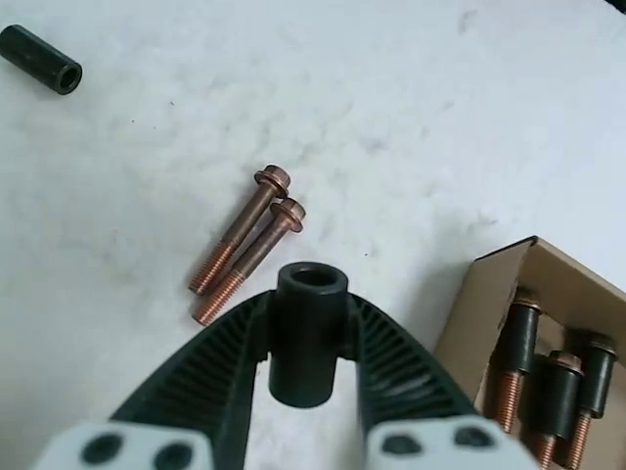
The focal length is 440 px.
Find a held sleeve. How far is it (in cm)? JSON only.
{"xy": [312, 338], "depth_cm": 12.0}
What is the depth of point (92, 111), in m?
0.222
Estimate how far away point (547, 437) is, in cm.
22.6
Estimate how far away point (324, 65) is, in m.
0.270
